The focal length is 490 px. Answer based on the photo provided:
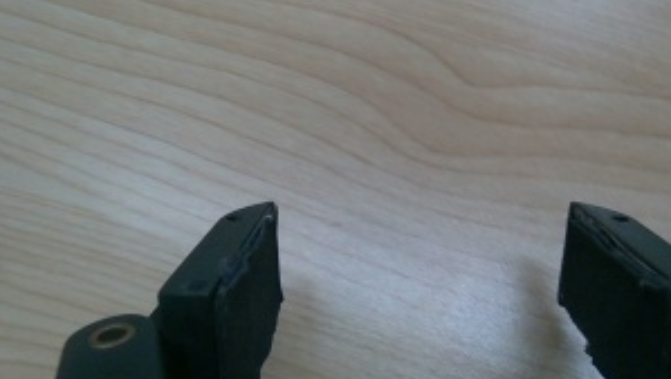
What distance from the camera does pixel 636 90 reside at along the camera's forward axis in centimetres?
13.1

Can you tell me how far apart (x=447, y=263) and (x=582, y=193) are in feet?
0.131

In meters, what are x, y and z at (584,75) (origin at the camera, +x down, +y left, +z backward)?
(-0.033, -0.072, -0.136)

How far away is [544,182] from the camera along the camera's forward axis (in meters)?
0.122

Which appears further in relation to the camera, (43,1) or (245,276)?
(43,1)

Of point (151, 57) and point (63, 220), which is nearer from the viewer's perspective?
point (63, 220)

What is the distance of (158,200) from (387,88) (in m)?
0.070

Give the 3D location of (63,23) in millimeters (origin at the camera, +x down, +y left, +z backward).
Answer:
(-53, 87, -167)

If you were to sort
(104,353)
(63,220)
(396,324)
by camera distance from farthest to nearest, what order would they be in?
1. (63,220)
2. (396,324)
3. (104,353)

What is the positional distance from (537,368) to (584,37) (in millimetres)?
99

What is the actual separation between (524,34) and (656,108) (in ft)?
0.142

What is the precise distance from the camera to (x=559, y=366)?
10.2 centimetres

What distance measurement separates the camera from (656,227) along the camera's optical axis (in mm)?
114

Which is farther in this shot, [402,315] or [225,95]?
[225,95]

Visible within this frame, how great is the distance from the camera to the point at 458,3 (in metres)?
0.153

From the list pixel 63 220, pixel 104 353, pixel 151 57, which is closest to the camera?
pixel 104 353

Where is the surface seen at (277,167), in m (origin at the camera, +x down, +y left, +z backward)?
(-0.006, 0.015, -0.133)

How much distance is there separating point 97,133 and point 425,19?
4.01 inches

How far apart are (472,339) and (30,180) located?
0.124m

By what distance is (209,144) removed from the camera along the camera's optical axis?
139 millimetres

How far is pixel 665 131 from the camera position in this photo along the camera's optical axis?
0.125 metres

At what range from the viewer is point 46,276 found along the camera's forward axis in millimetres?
126

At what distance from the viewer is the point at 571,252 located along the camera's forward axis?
3.39 inches
